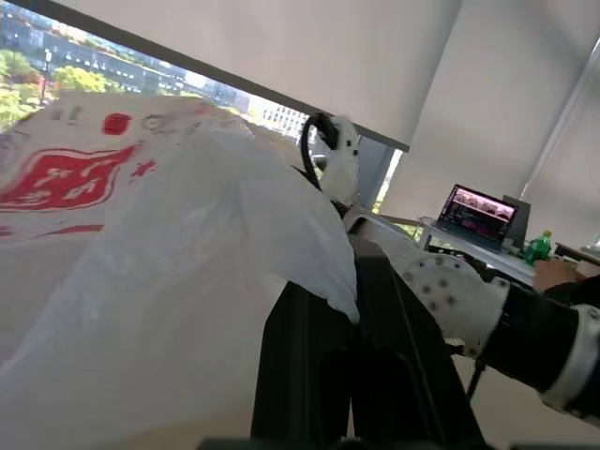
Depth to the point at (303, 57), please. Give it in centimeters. 82.2
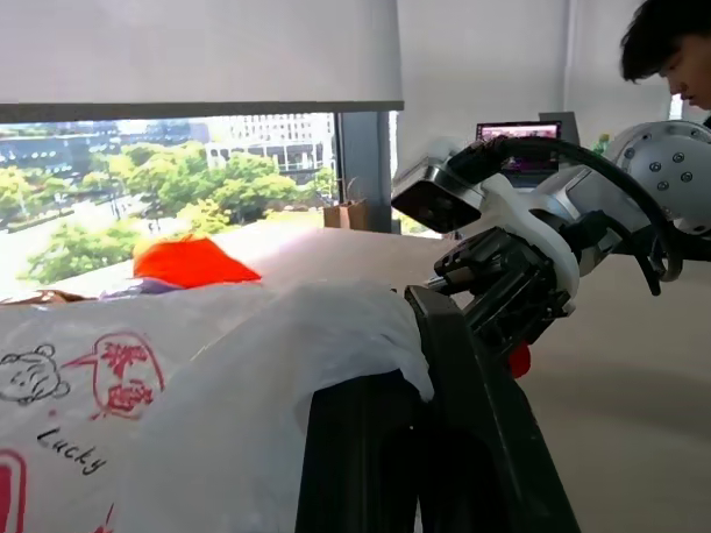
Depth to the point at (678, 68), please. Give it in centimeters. 94.1
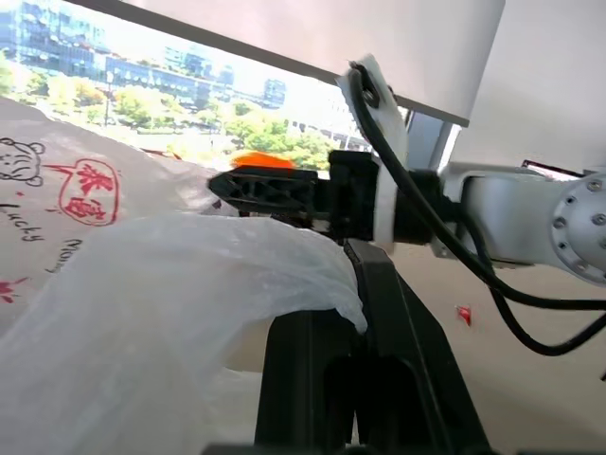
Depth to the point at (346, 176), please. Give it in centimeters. 22.7
